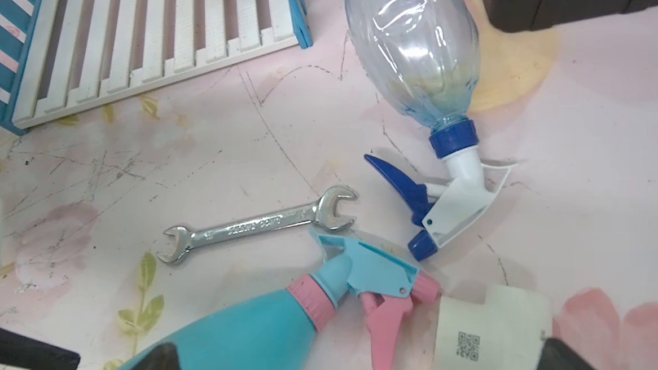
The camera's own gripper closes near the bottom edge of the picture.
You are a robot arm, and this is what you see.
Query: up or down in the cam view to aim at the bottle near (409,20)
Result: up
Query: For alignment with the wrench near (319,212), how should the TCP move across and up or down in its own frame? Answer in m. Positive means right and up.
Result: [-0.027, -0.073]
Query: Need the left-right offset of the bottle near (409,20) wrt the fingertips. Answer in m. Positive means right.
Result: 0.033
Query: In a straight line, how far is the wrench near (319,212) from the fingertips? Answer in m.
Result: 0.180
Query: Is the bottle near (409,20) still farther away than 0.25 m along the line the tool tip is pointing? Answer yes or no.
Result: no
